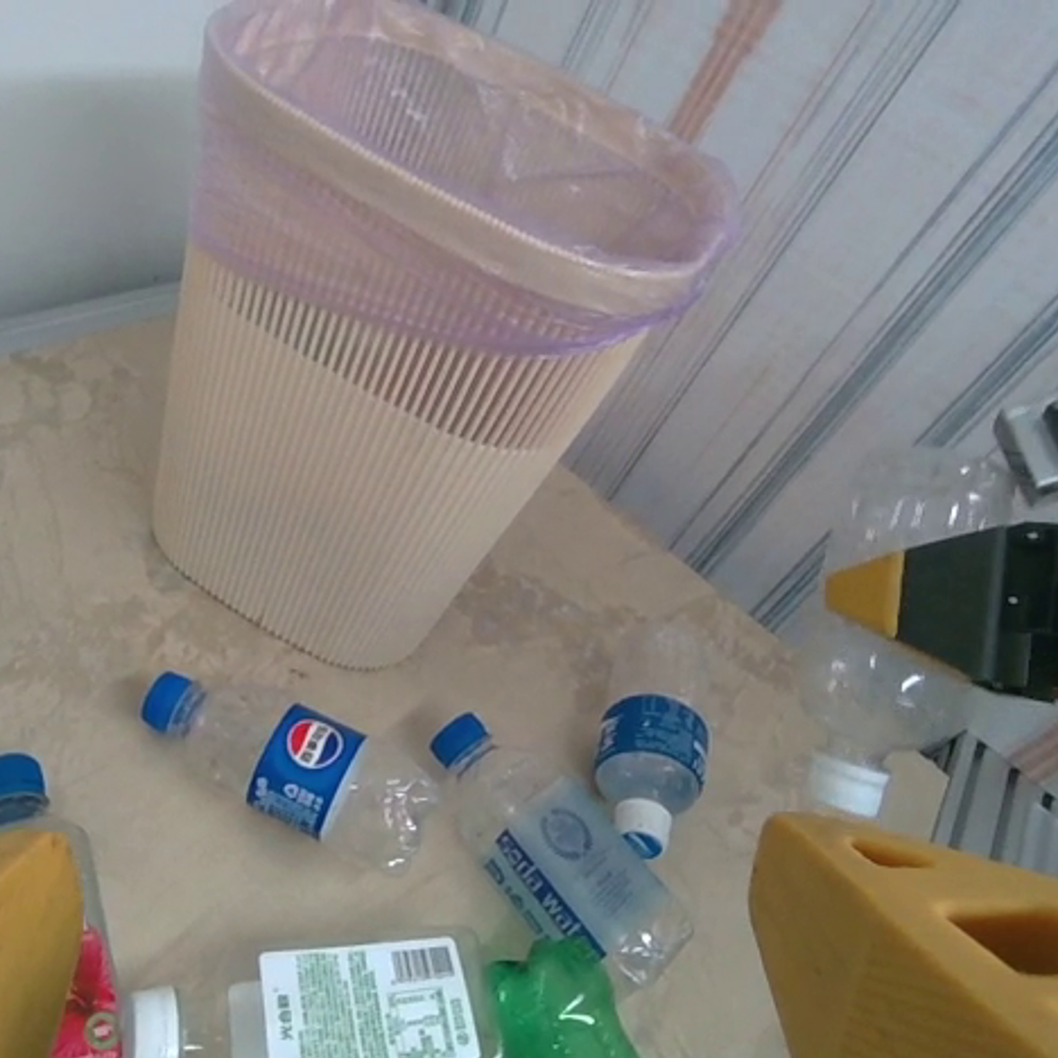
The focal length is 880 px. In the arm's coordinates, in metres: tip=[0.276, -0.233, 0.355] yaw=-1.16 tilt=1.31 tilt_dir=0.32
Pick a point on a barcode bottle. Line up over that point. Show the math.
Barcode bottle: pixel (365, 1002)
Spot straight below the gripper: below the image
Error right in the image ≈ 0.088 m
Error up in the image ≈ 0.099 m
Image right, in the arm's axes = (cos(yaw), sin(yaw)) = (cos(-1.16), sin(-1.16)) = (0.399, -0.917)
Image up, in the arm's axes = (-sin(yaw), cos(yaw)) = (0.917, 0.399)
Move = error right · image right + error up · image up = 0.088 · (0.399, -0.917) + 0.099 · (0.917, 0.399) = (0.126, -0.041) m
New position = tip + move = (0.276, -0.233) + (0.126, -0.041) = (0.402, -0.274) m
Distance to move = √(0.126² + (-0.041)²) = 0.133 m
Lined up to begin with (within 0.02 m)? 0.133 ≥ 0.02, so no
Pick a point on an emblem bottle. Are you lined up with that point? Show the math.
Emblem bottle: pixel (301, 767)
Spot straight below the gripper: below the image
Error right in the image ≈ 0.046 m
Error up in the image ≈ 0.196 m
Image right, in the arm's axes = (cos(yaw), sin(yaw)) = (cos(-1.16), sin(-1.16)) = (0.399, -0.917)
Image up, in the arm's axes = (-sin(yaw), cos(yaw)) = (0.917, 0.399)
Move = error right · image right + error up · image up = 0.046 · (0.399, -0.917) + 0.196 · (0.917, 0.399) = (0.198, 0.036) m
New position = tip + move = (0.276, -0.233) + (0.198, 0.036) = (0.474, -0.197) m
Distance to move = √(0.198² + 0.036²) = 0.201 m
Lined up (within 0.02 m)? 0.201 ≥ 0.02, so no
